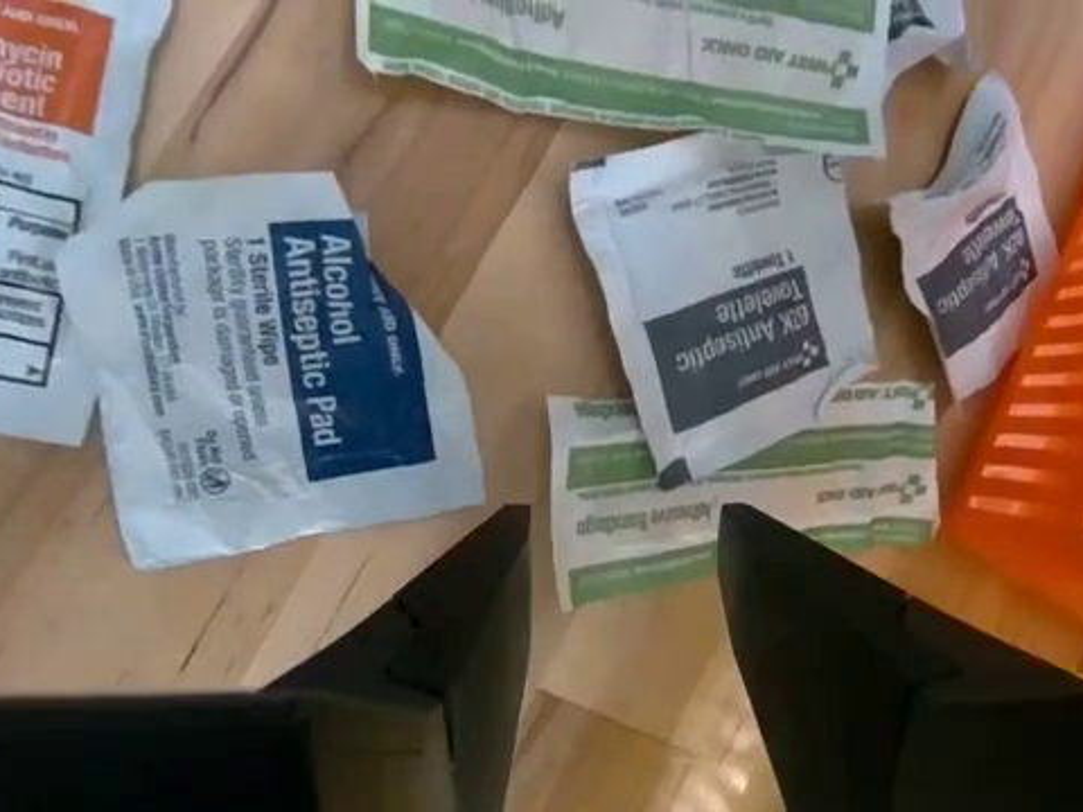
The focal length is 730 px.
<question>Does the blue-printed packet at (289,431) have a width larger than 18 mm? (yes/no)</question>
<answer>yes</answer>
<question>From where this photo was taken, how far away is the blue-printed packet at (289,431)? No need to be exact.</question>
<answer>approximately 10 cm</answer>
